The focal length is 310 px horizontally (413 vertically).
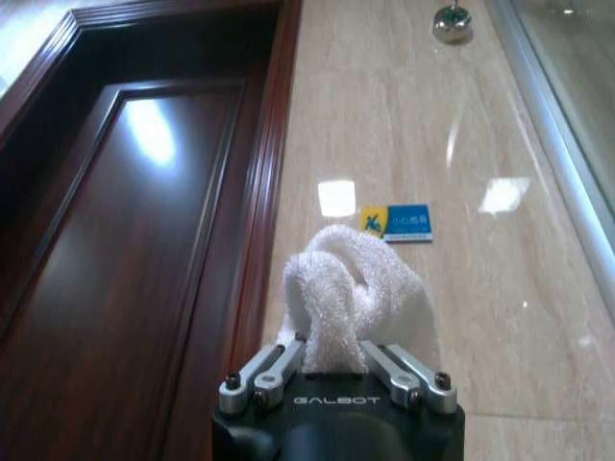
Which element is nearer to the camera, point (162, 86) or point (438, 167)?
point (438, 167)

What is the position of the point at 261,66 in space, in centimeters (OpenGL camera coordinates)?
(-16.2, 42.5, -102.5)

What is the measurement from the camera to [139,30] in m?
1.015

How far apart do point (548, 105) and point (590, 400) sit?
0.416 meters

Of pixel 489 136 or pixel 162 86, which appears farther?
pixel 162 86

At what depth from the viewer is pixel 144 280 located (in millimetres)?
692

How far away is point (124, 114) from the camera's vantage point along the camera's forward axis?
0.985 m

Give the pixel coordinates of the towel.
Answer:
(350, 297)

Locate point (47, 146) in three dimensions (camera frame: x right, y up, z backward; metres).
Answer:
(-0.778, 0.201, -0.904)

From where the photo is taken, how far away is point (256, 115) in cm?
90.2

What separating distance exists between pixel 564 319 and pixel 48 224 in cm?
112.5

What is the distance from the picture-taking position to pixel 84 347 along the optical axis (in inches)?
25.11

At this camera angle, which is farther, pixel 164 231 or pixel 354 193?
pixel 164 231

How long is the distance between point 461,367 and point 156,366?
1.782 feet

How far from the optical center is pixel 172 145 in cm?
88.9

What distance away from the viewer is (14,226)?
31.77 inches

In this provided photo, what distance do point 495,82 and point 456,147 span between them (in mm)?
192

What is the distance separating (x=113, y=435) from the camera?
54.9cm
